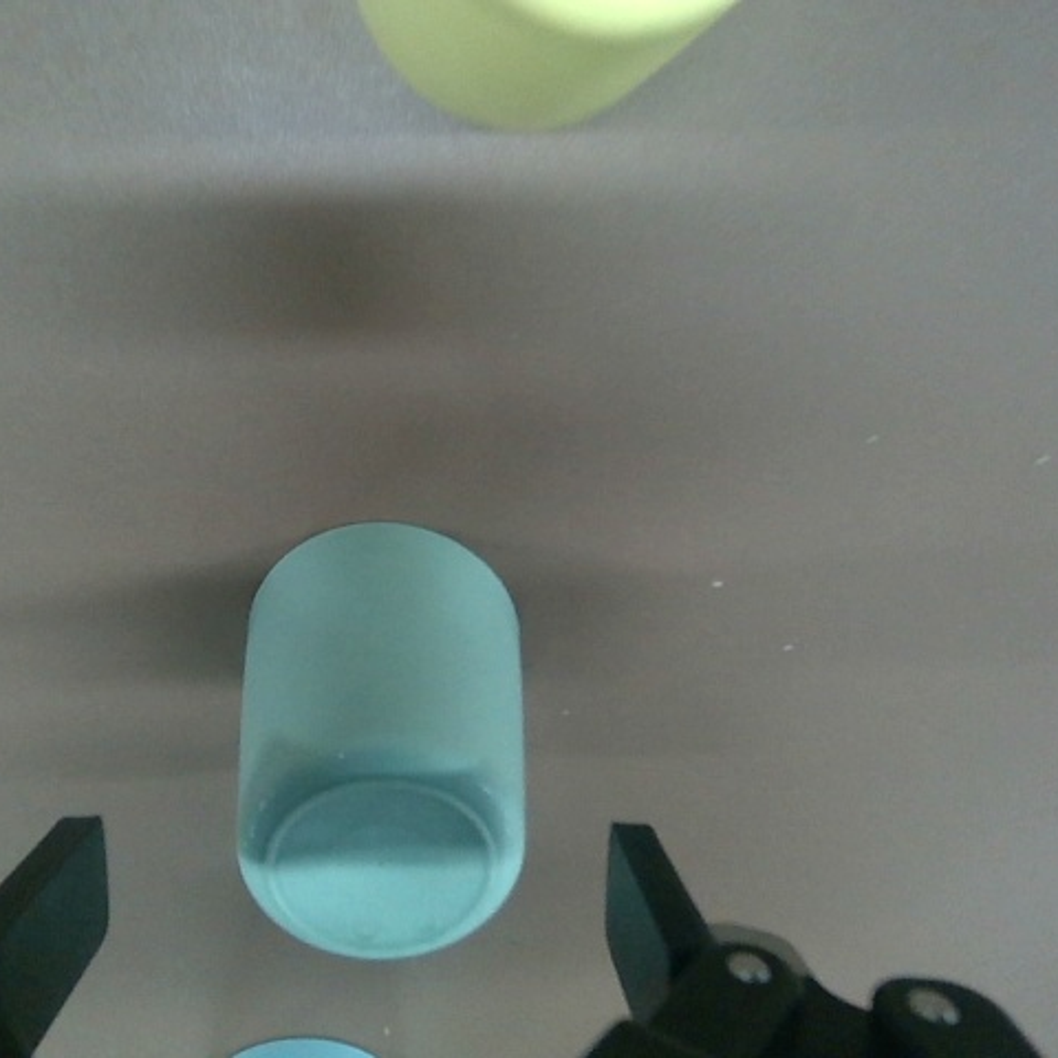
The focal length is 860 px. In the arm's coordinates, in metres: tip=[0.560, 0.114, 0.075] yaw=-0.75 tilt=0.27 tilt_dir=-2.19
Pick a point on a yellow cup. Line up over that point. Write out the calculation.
Yellow cup: pixel (508, 65)
Going straight down, the gripper lands at: (366, 842)
Gap right in the image ~ 0.027 m
Gap up in the image ~ 0.136 m
Image right, in the arm's axes = (cos(yaw), sin(yaw)) = (cos(-0.75), sin(-0.75)) = (0.732, -0.682)
Image up, in the arm's axes = (-sin(yaw), cos(yaw)) = (0.682, 0.732)
Move = gap right * image right + gap up * image up = 0.027 * (0.732, -0.682) + 0.136 * (0.682, 0.732) = (0.113, 0.081) m
Target = tip + move = (0.560, 0.114) + (0.113, 0.081) = (0.673, 0.195) m
Distance to move = sqrt(0.113**2 + 0.081**2) = 0.139 m
Lined up before moving (within 0.02 m)? 0.139 >= 0.02, so no
